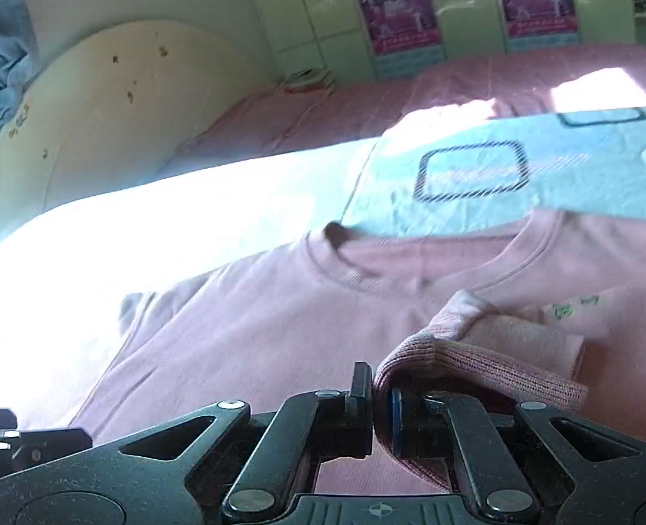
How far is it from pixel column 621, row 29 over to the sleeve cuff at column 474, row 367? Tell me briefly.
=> Around 101.4 in.
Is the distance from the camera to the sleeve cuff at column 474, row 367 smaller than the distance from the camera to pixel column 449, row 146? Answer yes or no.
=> Yes.
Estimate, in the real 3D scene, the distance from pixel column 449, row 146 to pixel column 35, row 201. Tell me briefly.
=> ~49.1 in
